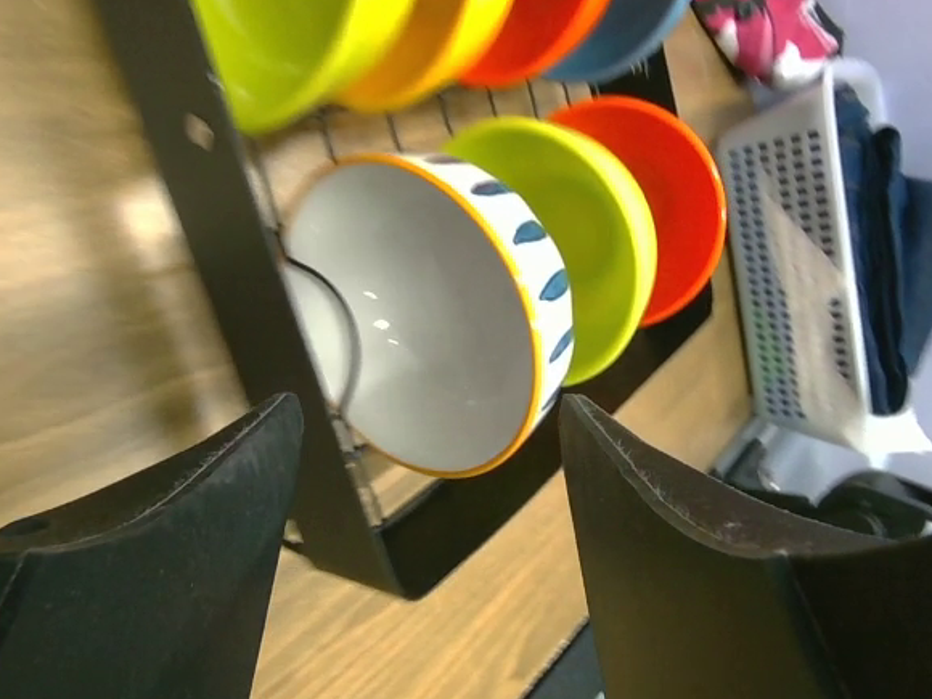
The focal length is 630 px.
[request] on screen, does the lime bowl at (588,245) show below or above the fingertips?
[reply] Above.
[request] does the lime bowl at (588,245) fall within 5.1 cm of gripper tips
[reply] No.
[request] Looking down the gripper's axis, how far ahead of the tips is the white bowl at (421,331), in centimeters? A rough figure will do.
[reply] Roughly 6 cm.
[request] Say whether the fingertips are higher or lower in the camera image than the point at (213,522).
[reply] Higher.
